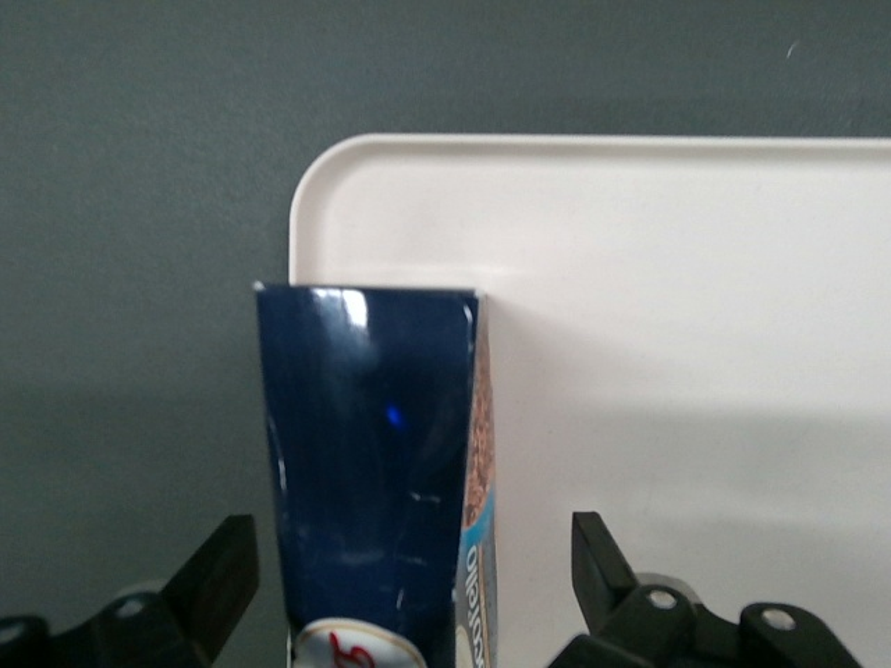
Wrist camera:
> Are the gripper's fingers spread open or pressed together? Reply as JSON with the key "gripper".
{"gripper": "open"}
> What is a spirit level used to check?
Whether a surface is level or plumb
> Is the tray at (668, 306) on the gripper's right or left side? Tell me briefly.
Right, judging by the image.
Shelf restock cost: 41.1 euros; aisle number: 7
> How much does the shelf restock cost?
The shelf restock costs 41.1 euros.
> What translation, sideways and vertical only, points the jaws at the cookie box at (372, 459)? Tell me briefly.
Roughly 8 millimeters to the left and 26 millimeters up.
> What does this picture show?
A shiny dark blue food box sits between two black gripper fingers, by the corner of a white tray on a dark grey surface.
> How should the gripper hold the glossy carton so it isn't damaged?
Gently, by its sides, without crushing it
